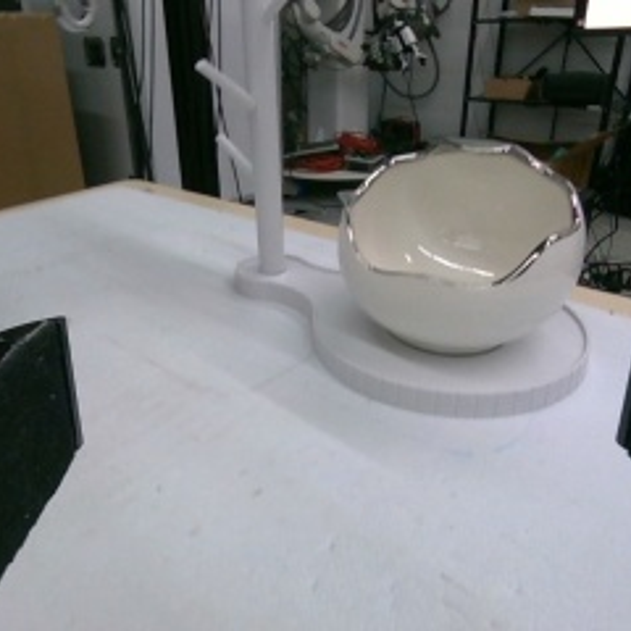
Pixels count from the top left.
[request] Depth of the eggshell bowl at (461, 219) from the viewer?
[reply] Estimated at 36.0 cm.
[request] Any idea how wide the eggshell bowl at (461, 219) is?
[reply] It measures about 12.1 cm.
